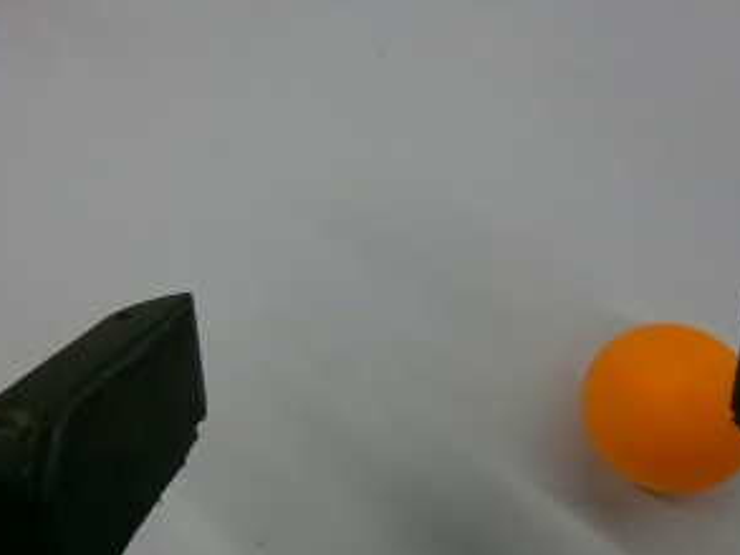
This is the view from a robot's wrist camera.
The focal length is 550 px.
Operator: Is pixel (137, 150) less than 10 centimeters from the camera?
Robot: no
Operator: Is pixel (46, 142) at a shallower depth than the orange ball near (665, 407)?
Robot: no
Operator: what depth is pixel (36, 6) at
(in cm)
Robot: 27.6 centimeters or so.
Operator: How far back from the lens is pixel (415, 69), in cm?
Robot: It's about 23.0 centimeters away.
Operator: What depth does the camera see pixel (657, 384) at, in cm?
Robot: I'd say 11.3 centimeters.
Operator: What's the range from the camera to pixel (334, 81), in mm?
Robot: 230 millimeters.
